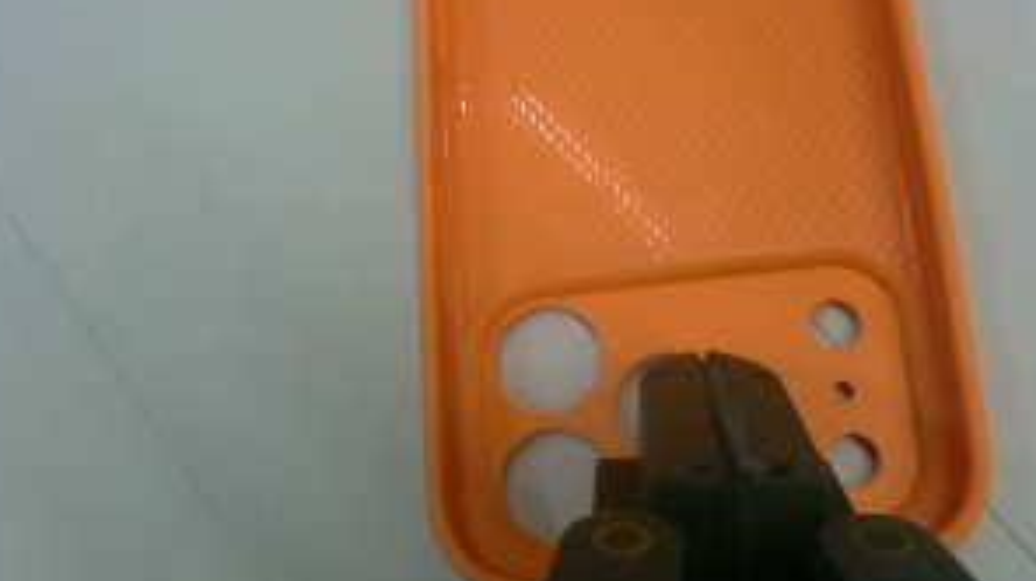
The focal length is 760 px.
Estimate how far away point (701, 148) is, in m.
0.12
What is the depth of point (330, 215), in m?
0.13
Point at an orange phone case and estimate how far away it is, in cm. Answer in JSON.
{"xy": [680, 166], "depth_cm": 12.0}
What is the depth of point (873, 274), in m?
0.11
